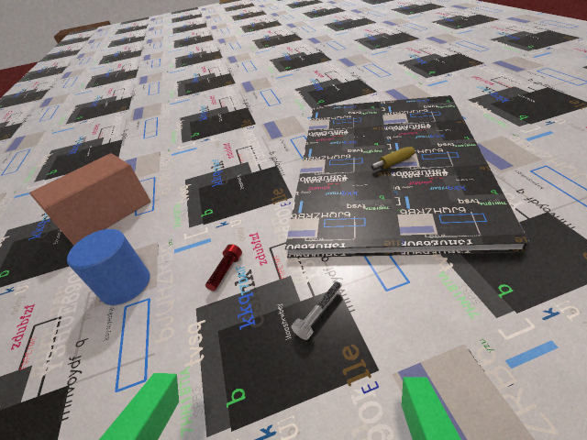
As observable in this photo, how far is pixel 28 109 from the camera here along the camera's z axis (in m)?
0.594

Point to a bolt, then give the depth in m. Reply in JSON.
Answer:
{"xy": [304, 326], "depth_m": 0.187}

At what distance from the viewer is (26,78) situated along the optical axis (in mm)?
761

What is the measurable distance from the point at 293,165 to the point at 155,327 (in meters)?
0.188

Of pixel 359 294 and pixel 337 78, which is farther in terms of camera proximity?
pixel 337 78

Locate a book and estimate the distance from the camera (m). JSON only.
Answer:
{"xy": [403, 194], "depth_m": 0.259}

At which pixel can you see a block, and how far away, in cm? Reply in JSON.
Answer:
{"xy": [92, 197], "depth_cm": 28.7}

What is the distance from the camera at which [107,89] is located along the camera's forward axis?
24.24 inches

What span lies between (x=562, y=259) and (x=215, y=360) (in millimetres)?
218

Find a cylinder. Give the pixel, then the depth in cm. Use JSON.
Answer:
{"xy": [109, 266], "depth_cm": 21.8}

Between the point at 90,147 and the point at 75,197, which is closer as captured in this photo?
the point at 75,197

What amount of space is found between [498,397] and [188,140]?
1.254 feet

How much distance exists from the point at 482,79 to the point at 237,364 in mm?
435

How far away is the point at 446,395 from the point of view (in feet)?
0.520

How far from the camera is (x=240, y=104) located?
471 mm

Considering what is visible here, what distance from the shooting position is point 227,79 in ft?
1.841

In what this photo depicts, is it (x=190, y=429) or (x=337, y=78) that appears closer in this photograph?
(x=190, y=429)

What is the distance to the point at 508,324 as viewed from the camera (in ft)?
0.584

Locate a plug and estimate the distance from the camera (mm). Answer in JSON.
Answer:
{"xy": [393, 158], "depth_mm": 283}

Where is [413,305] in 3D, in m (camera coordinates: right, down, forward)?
(0.071, 0.051, 0.197)

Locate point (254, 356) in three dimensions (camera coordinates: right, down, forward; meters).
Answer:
(-0.021, 0.076, 0.192)

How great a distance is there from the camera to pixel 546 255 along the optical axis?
0.207 metres
